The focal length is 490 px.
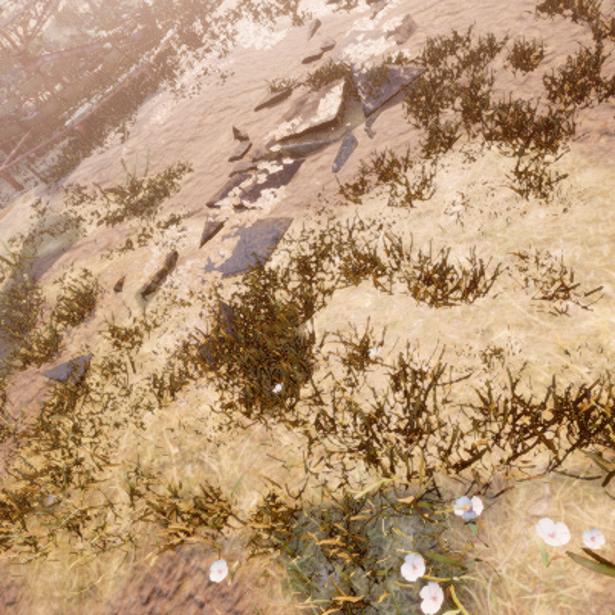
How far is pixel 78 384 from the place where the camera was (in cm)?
901

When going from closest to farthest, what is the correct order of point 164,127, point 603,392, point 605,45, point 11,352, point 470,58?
point 603,392
point 605,45
point 470,58
point 11,352
point 164,127

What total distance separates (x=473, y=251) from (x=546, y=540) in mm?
3965

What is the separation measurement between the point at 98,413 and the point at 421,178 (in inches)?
260

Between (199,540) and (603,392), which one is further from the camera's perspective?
(199,540)

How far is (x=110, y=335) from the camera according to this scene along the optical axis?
9434 mm

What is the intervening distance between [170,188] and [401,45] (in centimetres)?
692

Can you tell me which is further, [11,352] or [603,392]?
[11,352]

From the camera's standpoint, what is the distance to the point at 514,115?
8236 mm

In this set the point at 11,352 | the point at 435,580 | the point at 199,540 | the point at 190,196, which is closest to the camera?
the point at 435,580

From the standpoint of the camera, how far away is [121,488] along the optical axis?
20.8 feet

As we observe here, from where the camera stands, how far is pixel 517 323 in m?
5.93

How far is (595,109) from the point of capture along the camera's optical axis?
25.0ft

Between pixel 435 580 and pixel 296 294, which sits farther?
pixel 296 294

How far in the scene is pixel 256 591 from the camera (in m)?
5.05

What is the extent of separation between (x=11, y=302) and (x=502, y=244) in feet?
37.4

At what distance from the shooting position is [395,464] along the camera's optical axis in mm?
4921

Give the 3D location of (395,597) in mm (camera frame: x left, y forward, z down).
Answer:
(-790, 4198, 2573)

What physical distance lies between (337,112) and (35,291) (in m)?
8.17

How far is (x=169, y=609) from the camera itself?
560 cm

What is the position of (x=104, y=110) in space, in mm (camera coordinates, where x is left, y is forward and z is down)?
(7135, 18890, -7037)

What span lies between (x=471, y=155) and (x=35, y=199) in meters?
14.2

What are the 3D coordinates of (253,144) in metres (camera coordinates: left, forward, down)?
(1.30, 12.80, -4.11)
